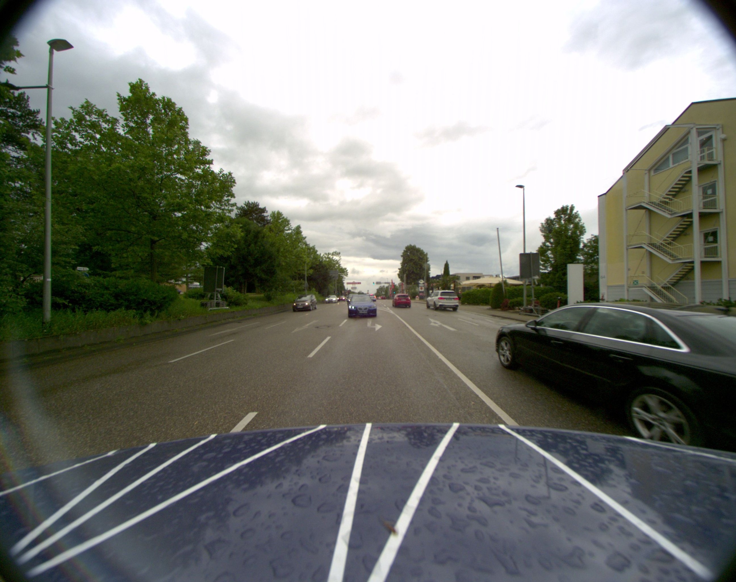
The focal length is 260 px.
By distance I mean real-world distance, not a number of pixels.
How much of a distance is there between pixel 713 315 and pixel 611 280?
20.6 metres

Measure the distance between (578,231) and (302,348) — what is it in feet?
114

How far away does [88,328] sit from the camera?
8252mm

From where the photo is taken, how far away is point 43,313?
25.5 feet

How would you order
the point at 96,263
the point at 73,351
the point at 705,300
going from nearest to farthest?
the point at 73,351 → the point at 705,300 → the point at 96,263

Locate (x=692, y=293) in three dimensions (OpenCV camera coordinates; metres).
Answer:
(22.90, -0.02, 18.32)

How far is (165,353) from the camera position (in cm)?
800

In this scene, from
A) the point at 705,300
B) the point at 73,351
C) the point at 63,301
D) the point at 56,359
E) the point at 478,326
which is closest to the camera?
the point at 56,359

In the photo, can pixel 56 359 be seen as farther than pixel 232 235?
No

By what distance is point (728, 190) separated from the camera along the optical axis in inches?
649

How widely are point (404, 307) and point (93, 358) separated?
23.4 metres

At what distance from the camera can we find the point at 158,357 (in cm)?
750

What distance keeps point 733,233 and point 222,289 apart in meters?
32.0

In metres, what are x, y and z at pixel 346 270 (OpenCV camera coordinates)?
(-6.27, -6.37, 69.79)

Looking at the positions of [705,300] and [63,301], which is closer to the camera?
[63,301]

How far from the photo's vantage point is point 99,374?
599 centimetres

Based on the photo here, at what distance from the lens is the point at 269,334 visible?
1102 cm

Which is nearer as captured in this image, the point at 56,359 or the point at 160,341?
the point at 56,359

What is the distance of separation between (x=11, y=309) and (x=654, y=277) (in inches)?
1379

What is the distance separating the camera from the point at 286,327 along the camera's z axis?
1309 centimetres

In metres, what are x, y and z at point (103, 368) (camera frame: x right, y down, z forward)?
(-6.80, 1.89, 6.61)

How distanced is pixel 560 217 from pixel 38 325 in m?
40.6

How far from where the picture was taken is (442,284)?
145ft
